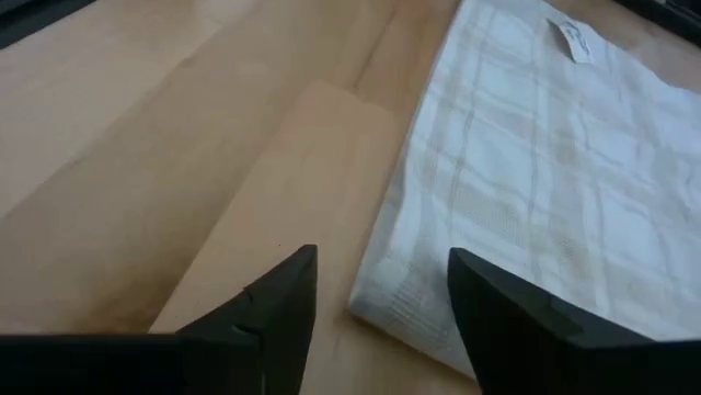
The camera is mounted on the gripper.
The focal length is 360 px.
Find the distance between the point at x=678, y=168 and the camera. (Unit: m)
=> around 0.241 m
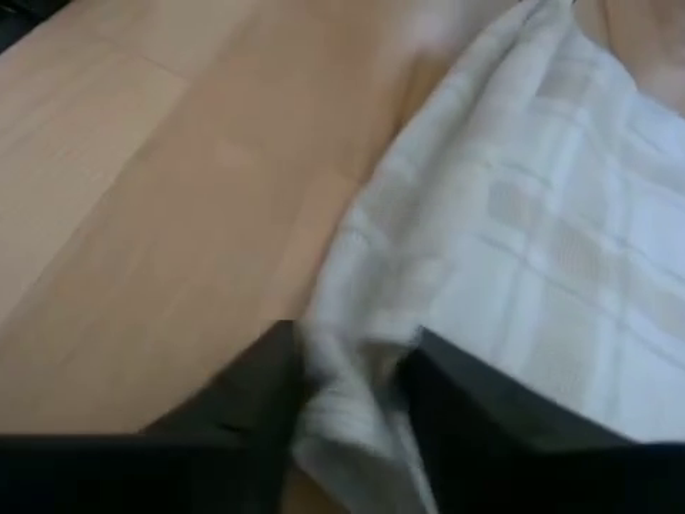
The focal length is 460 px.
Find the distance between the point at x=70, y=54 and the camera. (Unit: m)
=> around 0.122 m
